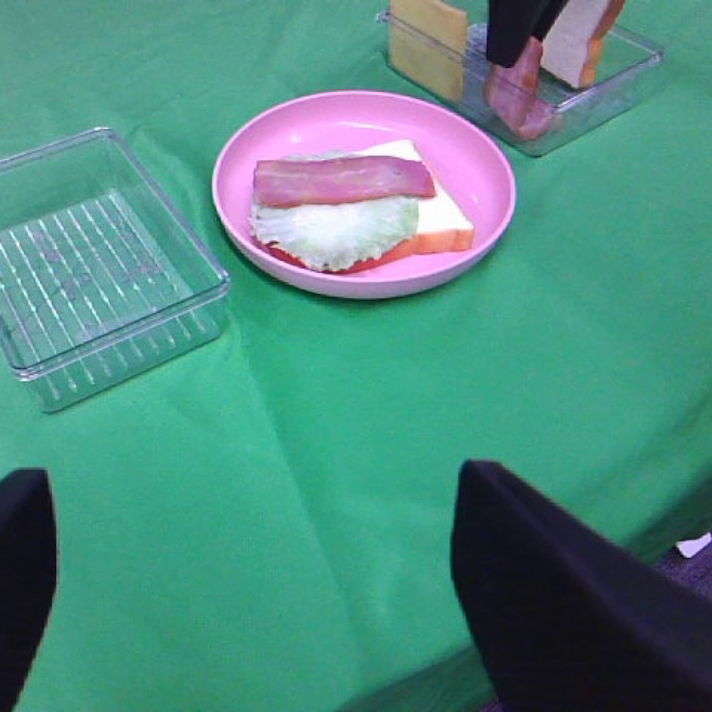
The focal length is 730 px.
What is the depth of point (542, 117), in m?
0.55
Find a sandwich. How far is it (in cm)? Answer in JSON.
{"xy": [344, 214], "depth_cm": 49.7}
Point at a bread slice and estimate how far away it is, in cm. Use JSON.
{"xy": [577, 58], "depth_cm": 61.0}
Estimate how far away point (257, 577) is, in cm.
36.2
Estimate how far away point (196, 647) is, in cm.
34.2
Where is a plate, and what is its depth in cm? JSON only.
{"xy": [466, 162], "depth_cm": 54.4}
